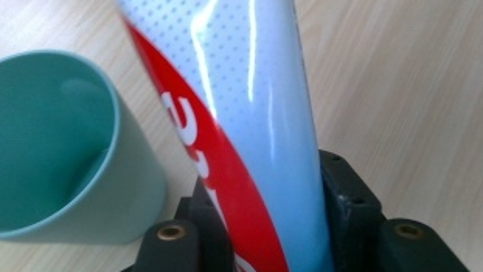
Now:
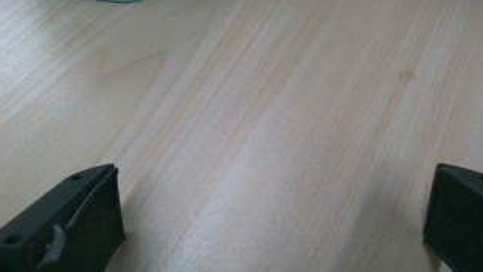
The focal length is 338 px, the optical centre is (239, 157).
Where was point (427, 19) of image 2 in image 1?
hidden
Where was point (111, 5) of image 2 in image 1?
[113, 247]
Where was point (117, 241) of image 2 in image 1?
out of view
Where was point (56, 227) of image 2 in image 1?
on the gripper
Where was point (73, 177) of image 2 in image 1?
on the gripper
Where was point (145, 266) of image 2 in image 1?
out of view
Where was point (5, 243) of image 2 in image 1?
on the gripper
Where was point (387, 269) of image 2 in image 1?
out of view
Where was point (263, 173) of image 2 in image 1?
out of view
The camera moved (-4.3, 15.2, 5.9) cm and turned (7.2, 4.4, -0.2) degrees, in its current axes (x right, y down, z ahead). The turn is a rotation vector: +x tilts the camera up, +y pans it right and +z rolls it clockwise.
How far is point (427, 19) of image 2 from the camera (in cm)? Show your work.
In image 1: hidden, so can't triangulate
Depth ≈ 14.2 cm
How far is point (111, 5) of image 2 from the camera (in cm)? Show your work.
In image 1: (113, 247)
Lens distortion: small
With the camera's turn undone = (113, 247) rotated by (-7.2, -4.4, 0.2) degrees = (76, 298)
Disparity in y = 298 − 5 = 293 px
Pixels from centre = 298 − 157 = 141 px
Depth = (focal length × move down − pixels from centre × move ahead) / disparity = (338 × 15.2 − 141 × 5.9) / 293 = (5137.6 − 831.9) / 293 = 4305.7 / 293 = 14.7 cm
